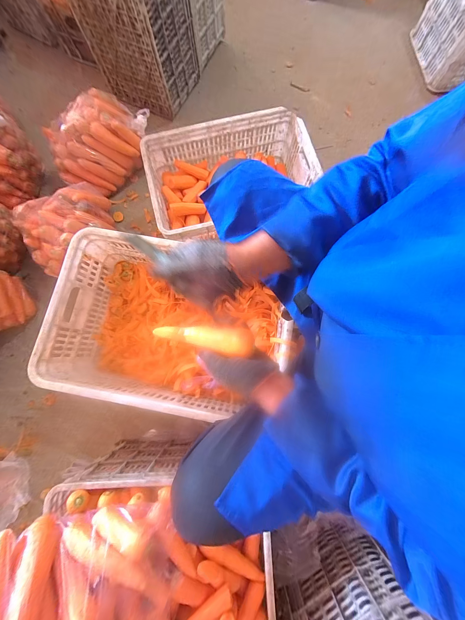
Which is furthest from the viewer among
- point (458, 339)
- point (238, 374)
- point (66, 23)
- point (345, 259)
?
point (66, 23)

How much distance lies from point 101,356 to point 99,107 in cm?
90.6

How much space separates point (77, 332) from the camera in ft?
2.189

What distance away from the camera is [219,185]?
1.324 feet

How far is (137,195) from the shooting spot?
100.7cm

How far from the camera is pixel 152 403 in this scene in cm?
51.5

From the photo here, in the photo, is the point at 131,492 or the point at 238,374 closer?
the point at 238,374

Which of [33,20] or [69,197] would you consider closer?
[69,197]

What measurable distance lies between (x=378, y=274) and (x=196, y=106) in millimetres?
1366

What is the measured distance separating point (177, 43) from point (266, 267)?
123.6cm

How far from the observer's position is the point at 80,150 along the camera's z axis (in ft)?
2.782

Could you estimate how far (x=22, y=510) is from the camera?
2.630 feet

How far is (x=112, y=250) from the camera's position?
698 mm

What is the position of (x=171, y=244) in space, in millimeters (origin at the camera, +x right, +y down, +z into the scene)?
(-162, -172, 588)

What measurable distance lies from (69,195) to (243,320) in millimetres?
757

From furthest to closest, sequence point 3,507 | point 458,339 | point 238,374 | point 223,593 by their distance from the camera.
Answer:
point 3,507, point 223,593, point 238,374, point 458,339

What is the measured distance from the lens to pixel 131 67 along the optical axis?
0.938m

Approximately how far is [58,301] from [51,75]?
146.7cm

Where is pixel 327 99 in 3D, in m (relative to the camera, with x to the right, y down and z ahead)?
(0.450, -1.003, 1.062)

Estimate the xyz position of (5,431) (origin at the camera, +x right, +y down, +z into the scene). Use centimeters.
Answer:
(-84.8, 45.2, 83.2)

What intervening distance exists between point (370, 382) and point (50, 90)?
1.934 m

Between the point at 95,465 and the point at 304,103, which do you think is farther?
the point at 304,103

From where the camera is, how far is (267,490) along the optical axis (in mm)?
314
